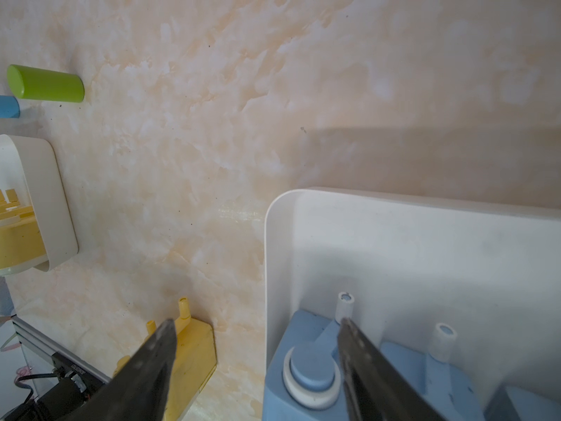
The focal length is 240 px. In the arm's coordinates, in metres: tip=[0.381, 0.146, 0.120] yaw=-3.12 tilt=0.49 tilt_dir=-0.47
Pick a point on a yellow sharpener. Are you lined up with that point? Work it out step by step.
Yellow sharpener: pixel (195, 363)
Spot straight below the gripper: (315, 240)
Error right in the picture ≈ -0.109 m
Error up in the picture ≈ -0.139 m
Picture right, in the arm's axes = (cos(yaw), sin(yaw)) = (cos(-3.12), sin(-3.12)) = (-1.000, -0.022)
Picture up, in the arm's axes = (-sin(yaw), cos(yaw)) = (0.022, -1.000)
Move = error right × picture right + error up × picture up = -0.109 × (-1.000, -0.022) + (-0.139) × (0.022, -1.000) = (0.106, 0.141) m
Target = tip + move = (0.381, 0.146) + (0.106, 0.141) = (0.487, 0.287) m
Length of the move = √(0.106² + 0.141²) = 0.176 m
Lined up (within 0.02 m)? 0.176 ≥ 0.02, so no
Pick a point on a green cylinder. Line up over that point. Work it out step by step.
Green cylinder: pixel (34, 84)
Spot straight below the gripper: (315, 240)
Error right in the picture ≈ -0.279 m
Error up in the picture ≈ 0.121 m
Picture right, in the arm's axes = (cos(yaw), sin(yaw)) = (cos(-3.12), sin(-3.12)) = (-1.000, -0.022)
Picture up, in the arm's axes = (-sin(yaw), cos(yaw)) = (0.022, -1.000)
Move = error right × picture right + error up × picture up = -0.279 × (-1.000, -0.022) + 0.121 × (0.022, -1.000) = (0.282, -0.115) m
Target = tip + move = (0.381, 0.146) + (0.282, -0.115) = (0.663, 0.031) m
Length of the move = √(0.282² + (-0.115)²) = 0.305 m
Lined up to begin with (within 0.02 m)? 0.305 ≥ 0.02, so no
